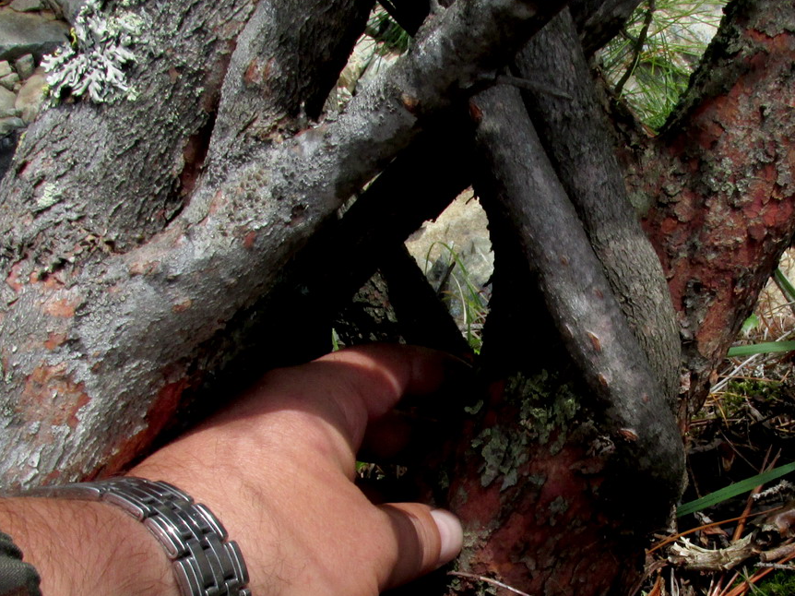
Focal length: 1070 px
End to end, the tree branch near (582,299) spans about thirteen centimetres.
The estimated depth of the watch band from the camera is twenty-nine centimetres.
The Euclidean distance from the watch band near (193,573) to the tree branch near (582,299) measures thirteen centimetres.
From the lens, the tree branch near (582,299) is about thirty centimetres away.
